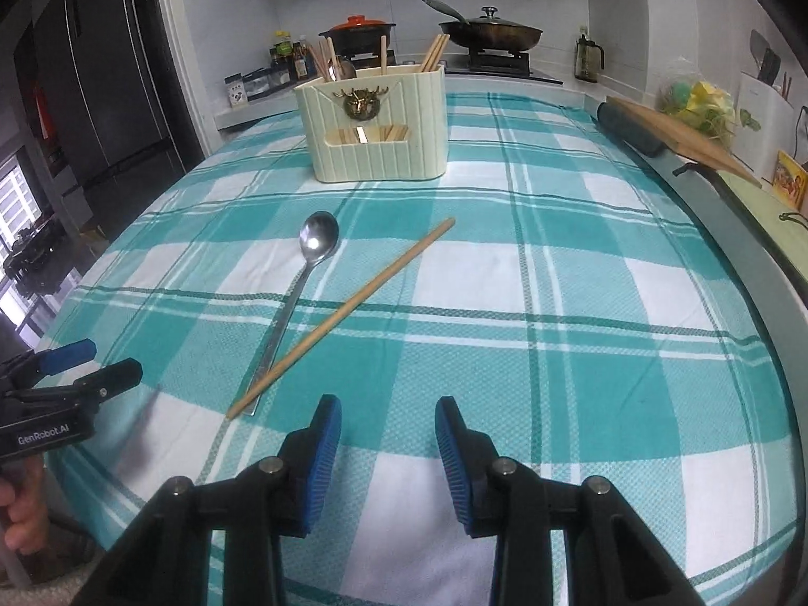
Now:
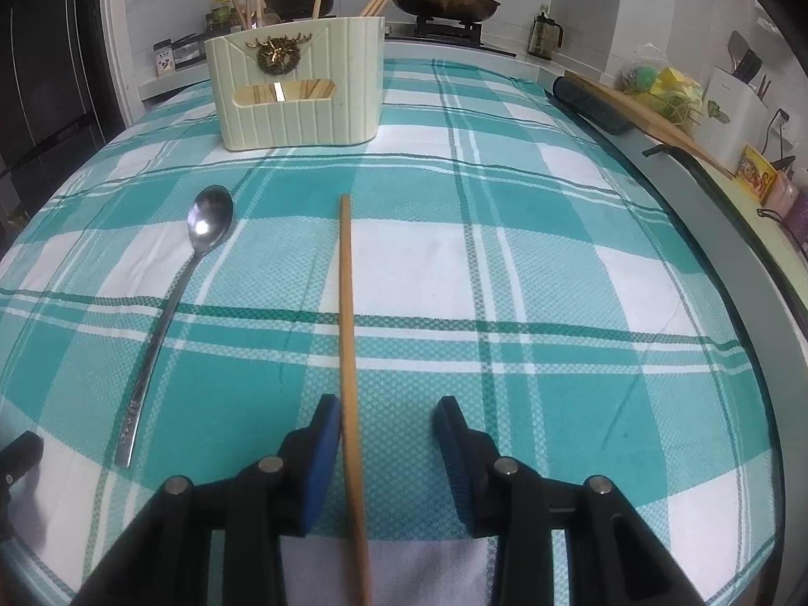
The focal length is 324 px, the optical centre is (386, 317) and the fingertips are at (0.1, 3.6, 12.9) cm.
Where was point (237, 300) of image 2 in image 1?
[348, 298]
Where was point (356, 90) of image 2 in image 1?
[428, 134]
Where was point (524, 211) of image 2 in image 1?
[567, 232]
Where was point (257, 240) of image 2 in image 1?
[359, 255]
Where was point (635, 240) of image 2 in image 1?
[662, 253]
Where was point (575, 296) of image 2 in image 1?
[604, 296]
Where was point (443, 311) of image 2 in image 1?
[501, 307]
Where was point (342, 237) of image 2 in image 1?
[425, 254]
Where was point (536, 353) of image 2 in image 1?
[570, 337]
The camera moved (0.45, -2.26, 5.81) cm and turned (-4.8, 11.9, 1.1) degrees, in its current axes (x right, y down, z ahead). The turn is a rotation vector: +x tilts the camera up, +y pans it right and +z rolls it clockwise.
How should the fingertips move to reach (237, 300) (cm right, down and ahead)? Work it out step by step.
Match in image 1: (348, 298)
Lens distortion: too large to triangulate
Depth by eye ≈ 15.7 cm
Right of the camera ≈ -7.8 cm
Down from the camera ≈ -0.9 cm
From the fingertips = (right, down, depth) - fingertips = (-7.8, -0.9, 15.7) - (0.1, 3.6, 12.9) = (-7.9, -4.5, 2.8) cm
Would the fingertips close on that exact spot? no
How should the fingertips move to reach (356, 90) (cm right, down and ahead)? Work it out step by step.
Match in image 1: (428, 134)
Lens distortion: too large to triangulate
Depth by eye ≈ 22.4 cm
Right of the camera ≈ -2.5 cm
Down from the camera ≈ -19.3 cm
From the fingertips = (right, down, depth) - fingertips = (-2.5, -19.3, 22.4) - (0.1, 3.6, 12.9) = (-2.6, -22.9, 9.5) cm
Would the fingertips close on that exact spot? no
